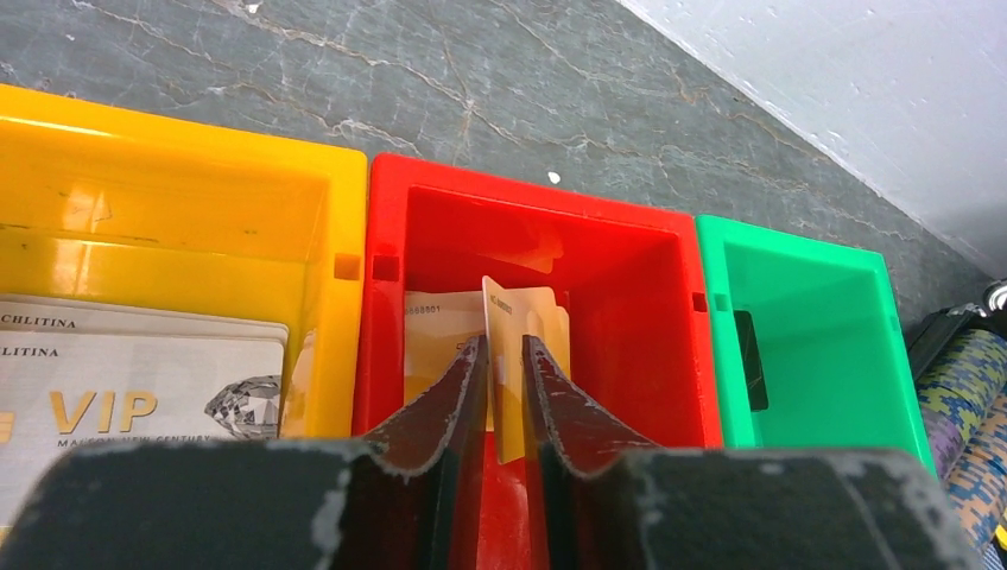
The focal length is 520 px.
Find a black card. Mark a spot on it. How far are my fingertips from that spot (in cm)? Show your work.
Where the fingertips would meet: at (504, 350), depth: about 14.9 cm
Black card: at (764, 397), depth: about 27.2 cm
Forward = object depth - fingertip depth = 27.2 - 14.9 = 12.3 cm
Right of the fingertips: about 13.6 cm
Down from the fingertips: about 4.0 cm
Distance = sqrt(forward^2 + right^2 + down^2) = sqrt(12.3^2 + 13.6^2 + 4.0^2) = 18.8 cm
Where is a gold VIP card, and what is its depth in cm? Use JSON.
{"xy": [93, 386], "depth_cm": 15.5}
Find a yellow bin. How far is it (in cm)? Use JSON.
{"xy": [169, 214], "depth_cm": 15.5}
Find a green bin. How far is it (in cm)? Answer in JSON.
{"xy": [805, 287], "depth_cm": 25.2}
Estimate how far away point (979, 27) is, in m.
0.29
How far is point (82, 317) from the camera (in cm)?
16.2
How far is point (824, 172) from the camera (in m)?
0.39
